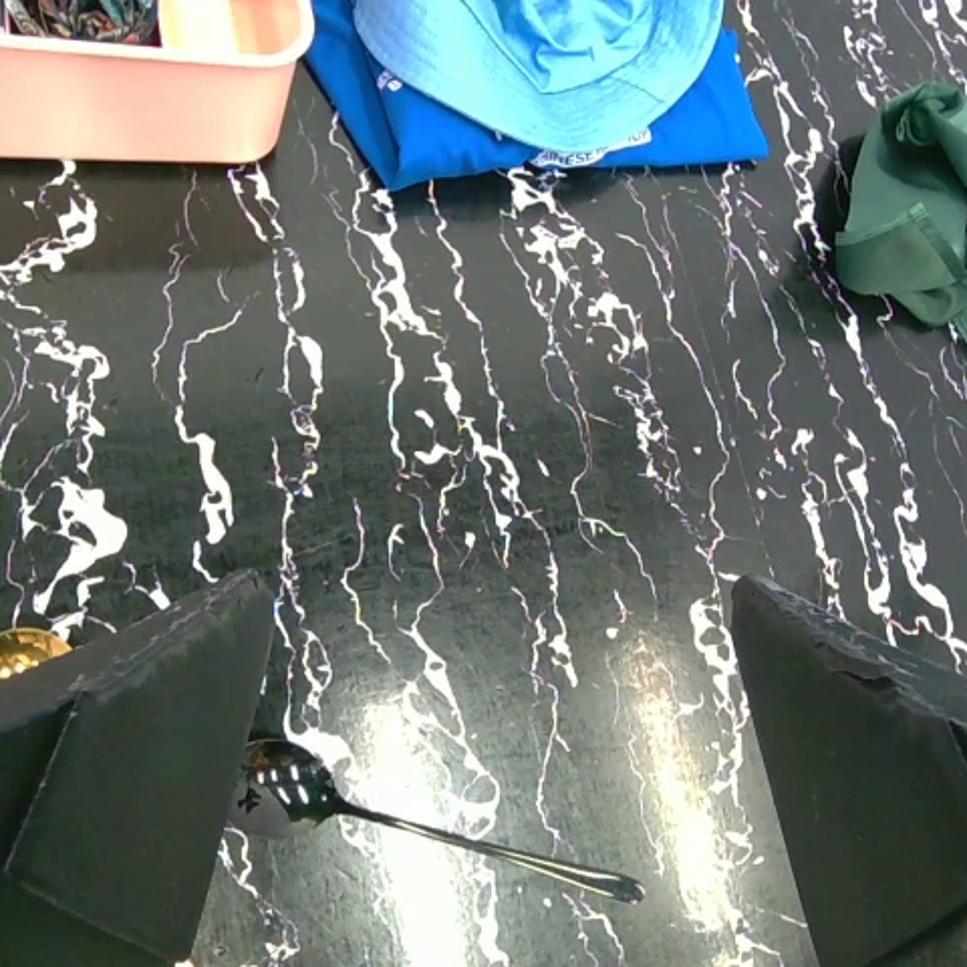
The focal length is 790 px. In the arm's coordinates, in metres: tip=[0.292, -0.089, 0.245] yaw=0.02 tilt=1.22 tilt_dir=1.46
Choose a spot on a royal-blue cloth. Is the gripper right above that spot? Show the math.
Royal-blue cloth: pixel (413, 140)
Spot straight below the gripper: (329, 688)
Gap right in the image ≈ 0.014 m
Gap up in the image ≈ 0.283 m
Image right, in the arm's axes = (cos(yaw), sin(yaw)) = (cos(0.02), sin(0.02)) = (1.000, 0.020)
Image up, in the arm's axes = (-sin(yaw), cos(yaw)) = (-0.020, 1.000)
Move = gap right × image right + gap up × image up = 0.014 × (1.000, 0.020) + 0.283 × (-0.020, 1.000) = (0.008, 0.283) m
New position = tip + move = (0.292, -0.089) + (0.008, 0.283) = (0.300, 0.194) m
Distance to move = √(0.008² + 0.283²) = 0.283 m
Lined up (within 0.02 m)? 0.283 ≥ 0.02, so no
